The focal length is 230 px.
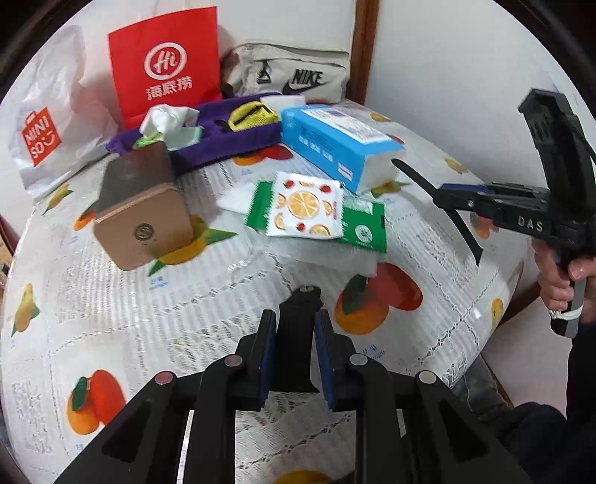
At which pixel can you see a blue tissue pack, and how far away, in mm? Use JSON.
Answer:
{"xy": [335, 145], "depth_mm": 229}

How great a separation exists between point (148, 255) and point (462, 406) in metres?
0.226

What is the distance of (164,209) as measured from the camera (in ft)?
0.505

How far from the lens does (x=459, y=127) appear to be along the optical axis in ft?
1.414

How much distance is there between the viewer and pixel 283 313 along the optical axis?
12.7 centimetres

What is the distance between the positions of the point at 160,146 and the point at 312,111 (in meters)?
0.202

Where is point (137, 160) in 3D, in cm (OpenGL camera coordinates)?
(-15.5, 9.7, -17.1)

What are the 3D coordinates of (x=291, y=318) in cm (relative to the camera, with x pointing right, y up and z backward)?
(-0.2, -3.4, -12.5)

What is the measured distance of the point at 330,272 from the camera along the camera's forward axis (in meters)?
0.183

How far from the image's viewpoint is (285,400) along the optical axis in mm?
120

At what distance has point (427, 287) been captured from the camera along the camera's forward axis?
0.180 meters

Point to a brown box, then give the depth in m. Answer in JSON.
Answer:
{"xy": [143, 209], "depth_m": 0.142}

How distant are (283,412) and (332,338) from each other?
0.067 metres

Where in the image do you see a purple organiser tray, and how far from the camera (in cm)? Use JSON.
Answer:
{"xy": [231, 137], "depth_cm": 25.9}

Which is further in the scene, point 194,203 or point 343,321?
point 194,203

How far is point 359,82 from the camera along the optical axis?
60.7 cm

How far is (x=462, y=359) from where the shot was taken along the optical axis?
0.455ft

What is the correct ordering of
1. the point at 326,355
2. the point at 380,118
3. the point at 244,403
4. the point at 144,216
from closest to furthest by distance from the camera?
1. the point at 244,403
2. the point at 326,355
3. the point at 144,216
4. the point at 380,118

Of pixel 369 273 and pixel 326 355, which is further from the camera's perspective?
pixel 369 273

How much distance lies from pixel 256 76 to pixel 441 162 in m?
0.440
